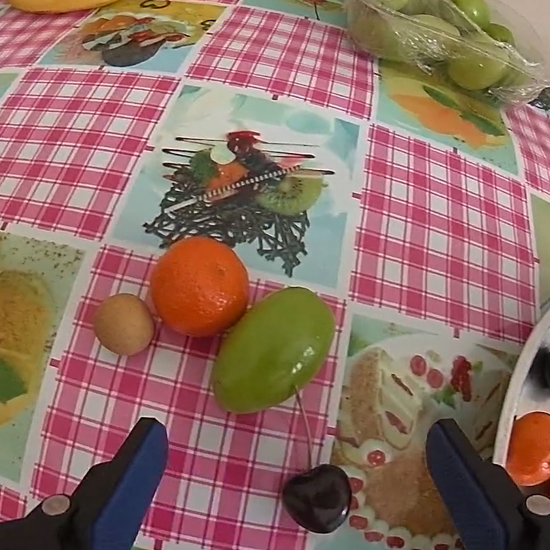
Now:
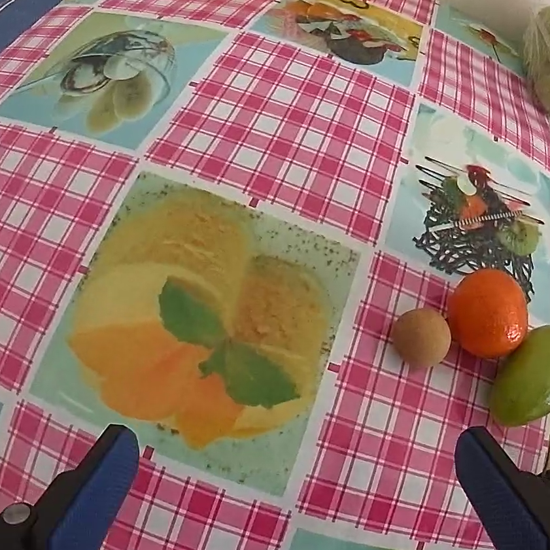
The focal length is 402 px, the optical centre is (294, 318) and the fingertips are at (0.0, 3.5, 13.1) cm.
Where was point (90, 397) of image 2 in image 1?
out of view
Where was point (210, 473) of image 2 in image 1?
out of view
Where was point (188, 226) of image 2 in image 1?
out of view
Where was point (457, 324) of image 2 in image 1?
[158, 304]
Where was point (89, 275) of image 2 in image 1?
out of view
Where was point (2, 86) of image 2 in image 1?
out of view
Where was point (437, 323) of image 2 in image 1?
[124, 306]
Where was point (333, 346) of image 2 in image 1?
[55, 343]
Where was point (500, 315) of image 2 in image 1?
[194, 286]
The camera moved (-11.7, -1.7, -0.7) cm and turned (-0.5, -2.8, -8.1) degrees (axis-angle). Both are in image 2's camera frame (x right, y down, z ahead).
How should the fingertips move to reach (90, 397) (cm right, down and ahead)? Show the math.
Match in image 1: out of view, so can't triangulate
Depth by eye ≈ 14.4 cm
Right of the camera ≈ -8.2 cm
Down from the camera ≈ 3.2 cm
From the fingertips = (right, down, depth) - fingertips = (-8.2, 3.2, 14.4) - (0.0, 3.5, 13.1) = (-8.2, -0.3, 1.3) cm
Would the fingertips close on that exact spot? no
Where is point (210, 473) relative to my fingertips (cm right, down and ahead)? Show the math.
Match in image 1: out of view, so can't triangulate
Depth by eye ≈ 14.5 cm
Right of the camera ≈ -3.2 cm
Down from the camera ≈ 6.0 cm
From the fingertips = (right, down, depth) - fingertips = (-3.2, 6.0, 14.5) - (0.0, 3.5, 13.1) = (-3.2, 2.5, 1.4) cm
Would the fingertips close on that exact spot? no
